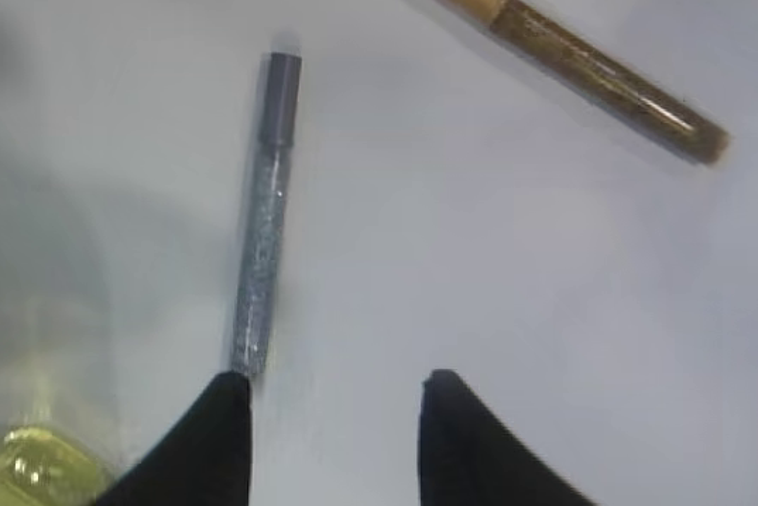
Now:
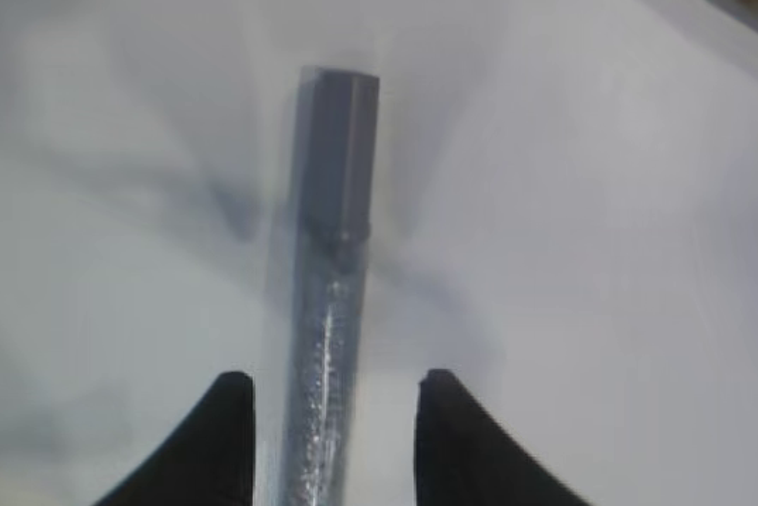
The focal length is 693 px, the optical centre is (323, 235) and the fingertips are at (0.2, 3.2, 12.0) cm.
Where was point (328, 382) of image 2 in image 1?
[267, 224]
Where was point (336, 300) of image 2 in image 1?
[273, 176]
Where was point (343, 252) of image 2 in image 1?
[278, 152]
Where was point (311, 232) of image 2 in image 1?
[262, 142]
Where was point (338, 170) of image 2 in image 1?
[277, 104]
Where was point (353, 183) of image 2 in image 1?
[285, 112]
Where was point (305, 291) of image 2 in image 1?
[256, 174]
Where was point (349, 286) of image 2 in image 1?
[281, 167]
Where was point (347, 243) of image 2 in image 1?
[281, 146]
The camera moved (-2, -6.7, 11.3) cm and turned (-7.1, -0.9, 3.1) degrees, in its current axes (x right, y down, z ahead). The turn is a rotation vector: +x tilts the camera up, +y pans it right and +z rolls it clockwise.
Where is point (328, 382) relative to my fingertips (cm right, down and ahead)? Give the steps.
Same point in image 1: (267, 224)
Lens distortion: small
Corrected for the turn = (267, 224) rotated by (7.1, 0.9, -3.1) degrees = (275, 140)
Shift in y = 140 - 382 = -242 px
Pixels from centre = 140 - 235 = -95 px
Depth = (focal length × move down - pixels from centre × move ahead) / shift = (693 × (-6.7) - (-95) × 11.3) / (-242) = (-4643.1 - (-1073.5)) / (-242) = -3569.6 / (-242) = 14.8 cm
Right of the camera = (x - centre x) × depth / focal length = (328 - 323) × 14.8 / 693 = 0.1 cm
Down from the camera = (y - centre y) × depth / focal length = (382 - 235) × 14.8 / 693 = 3.1 cm
Offset = (right, down, depth) - fingertips = (0.1, 3.1, 14.8) - (0.2, 3.2, 12.0) = (-0.1, -0.1, 2.8) cm
Between the fingers? no
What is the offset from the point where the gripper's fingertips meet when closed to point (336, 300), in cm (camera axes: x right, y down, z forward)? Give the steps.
Same point in image 1: (273, 176)
Lens distortion: small
Corrected for the turn = (273, 176) rotated by (7.1, 0.9, -3.1) degrees = (278, 91)
Shift in y = 91 - 300 = -209 px
Pixels from centre = 91 - 235 = -144 px
Depth = (focal length × move down - pixels from centre × move ahead) / shift = (693 × (-6.7) - (-144) × 11.3) / (-209) = (-4643.1 - (-1627.2)) / (-209) = -3015.9 / (-209) = 14.4 cm
Right of the camera = (x - centre x) × depth / focal length = (336 - 323) × 14.4 / 693 = 0.3 cm
Down from the camera = (y - centre y) × depth / focal length = (300 - 235) × 14.4 / 693 = 1.4 cm
Offset = (right, down, depth) - fingertips = (0.3, 1.4, 14.4) - (0.2, 3.2, 12.0) = (0.1, -1.8, 2.4) cm
Between the fingers? no
